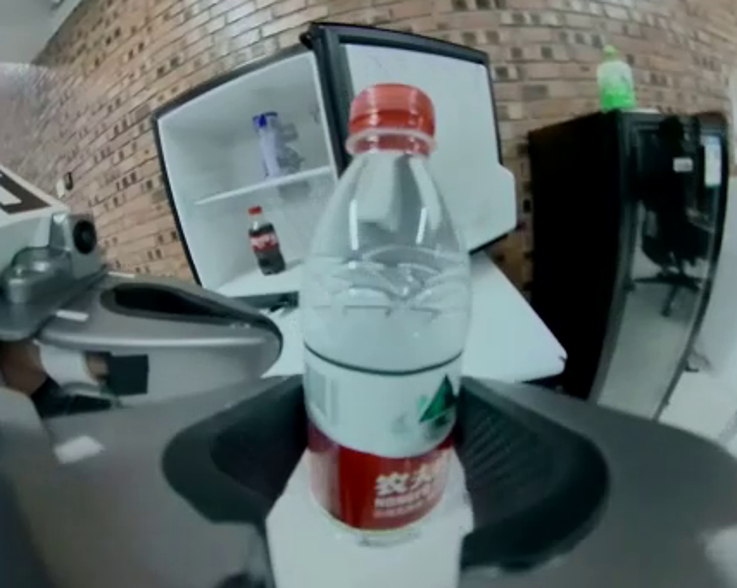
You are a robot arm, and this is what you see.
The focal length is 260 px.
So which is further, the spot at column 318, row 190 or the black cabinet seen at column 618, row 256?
The spot at column 318, row 190.
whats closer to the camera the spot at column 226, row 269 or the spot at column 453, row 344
The spot at column 453, row 344.
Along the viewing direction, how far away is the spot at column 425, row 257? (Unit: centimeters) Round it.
About 7 centimeters.
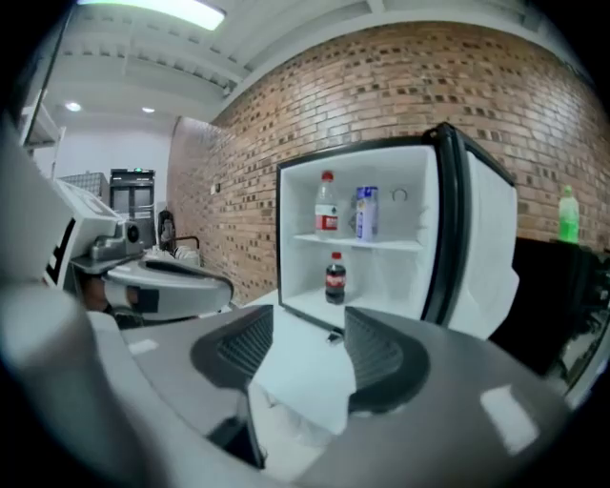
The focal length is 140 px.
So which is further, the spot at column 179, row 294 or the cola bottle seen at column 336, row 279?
The cola bottle seen at column 336, row 279.
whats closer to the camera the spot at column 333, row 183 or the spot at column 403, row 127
The spot at column 333, row 183.
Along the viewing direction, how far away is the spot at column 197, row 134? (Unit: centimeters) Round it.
About 188 centimeters.
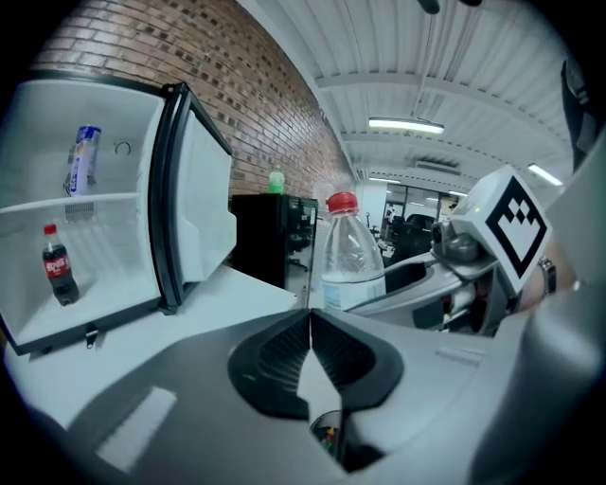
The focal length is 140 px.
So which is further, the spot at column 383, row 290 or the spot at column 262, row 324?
The spot at column 383, row 290.
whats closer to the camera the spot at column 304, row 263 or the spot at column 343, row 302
The spot at column 343, row 302.
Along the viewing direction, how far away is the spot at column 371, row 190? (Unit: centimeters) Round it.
About 486 centimeters.
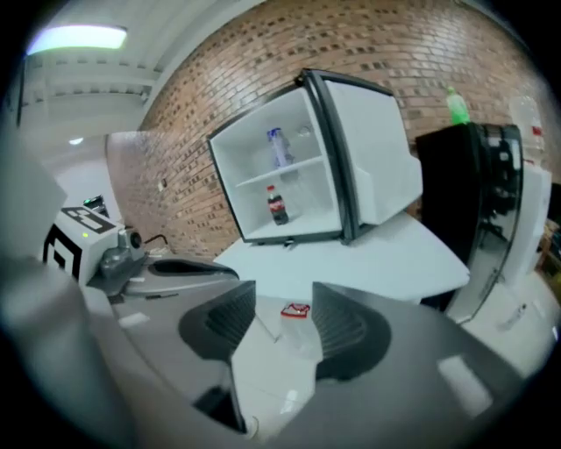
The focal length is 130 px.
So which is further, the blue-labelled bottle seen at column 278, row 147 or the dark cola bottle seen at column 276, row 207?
The dark cola bottle.
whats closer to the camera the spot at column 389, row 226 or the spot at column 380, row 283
The spot at column 380, row 283.
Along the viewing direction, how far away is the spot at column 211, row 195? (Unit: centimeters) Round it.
About 107 centimeters.
